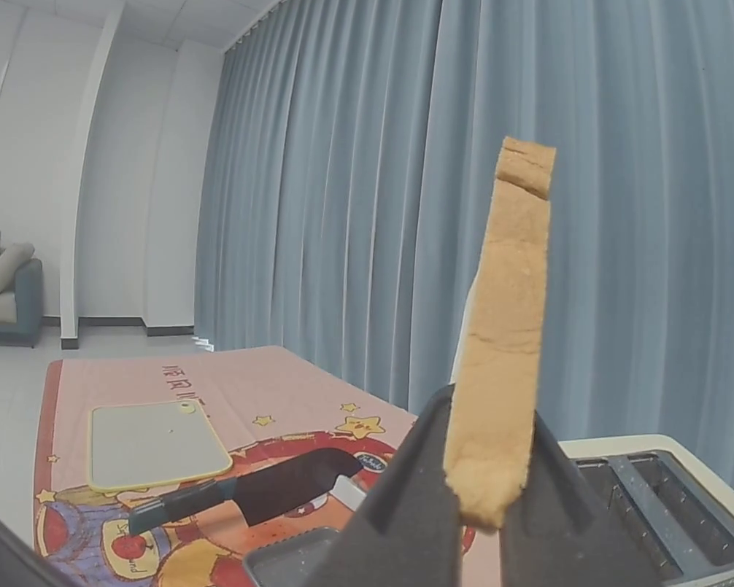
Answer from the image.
**Question:** Does the point at 497,54 or the point at 323,292 sit farther from the camera?
**Answer:** The point at 323,292

**Question:** Estimate the camera's range to the point at 221,5.
**Answer:** ~2635 mm

**Question:** How far away does the point at 707,259 sit from the point where this was shot?
**Answer:** ~646 mm

